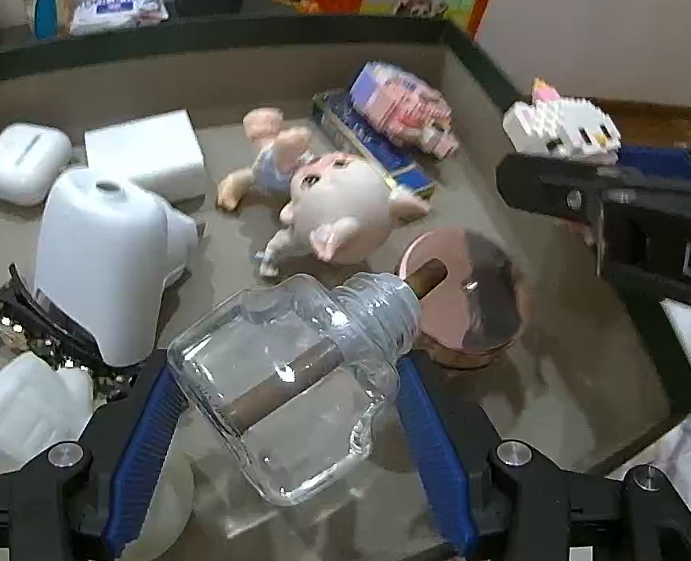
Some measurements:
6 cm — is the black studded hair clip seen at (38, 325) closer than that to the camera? nope
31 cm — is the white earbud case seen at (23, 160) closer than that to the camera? yep
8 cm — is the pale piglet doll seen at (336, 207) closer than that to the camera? nope
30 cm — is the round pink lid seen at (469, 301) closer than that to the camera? yep
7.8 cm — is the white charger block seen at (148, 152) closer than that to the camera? nope
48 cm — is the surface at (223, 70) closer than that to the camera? yep
